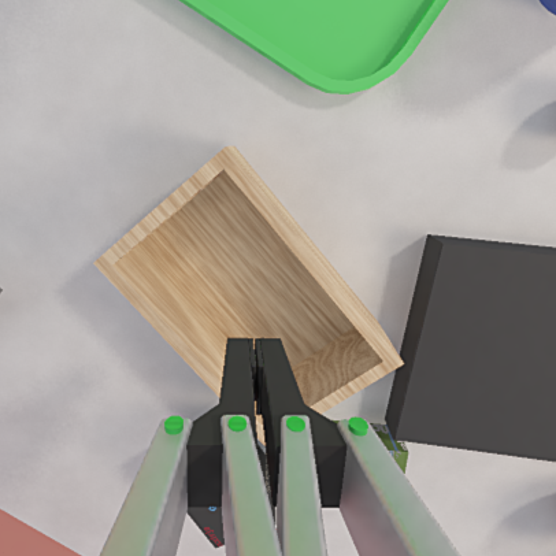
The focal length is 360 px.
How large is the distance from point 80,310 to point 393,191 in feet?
0.757

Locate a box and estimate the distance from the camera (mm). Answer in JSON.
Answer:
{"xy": [511, 352], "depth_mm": 247}

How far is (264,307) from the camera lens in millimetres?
252

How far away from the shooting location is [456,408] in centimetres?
26.2

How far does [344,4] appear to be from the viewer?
18.7cm

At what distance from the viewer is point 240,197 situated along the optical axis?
224 mm

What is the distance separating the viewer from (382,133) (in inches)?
8.49

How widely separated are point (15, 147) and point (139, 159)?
83mm

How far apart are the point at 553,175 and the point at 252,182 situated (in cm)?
18.3

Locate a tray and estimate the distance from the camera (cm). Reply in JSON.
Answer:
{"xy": [247, 285], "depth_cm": 24.5}

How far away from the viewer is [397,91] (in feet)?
0.680

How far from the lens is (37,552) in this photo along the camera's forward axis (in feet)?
1.577

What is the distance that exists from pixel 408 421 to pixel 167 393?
0.171 metres

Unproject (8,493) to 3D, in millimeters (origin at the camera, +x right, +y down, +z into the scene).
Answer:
(-238, 187, 314)

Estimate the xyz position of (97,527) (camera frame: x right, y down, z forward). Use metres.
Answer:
(-0.161, 0.217, 0.328)

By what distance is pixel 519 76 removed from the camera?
208 millimetres
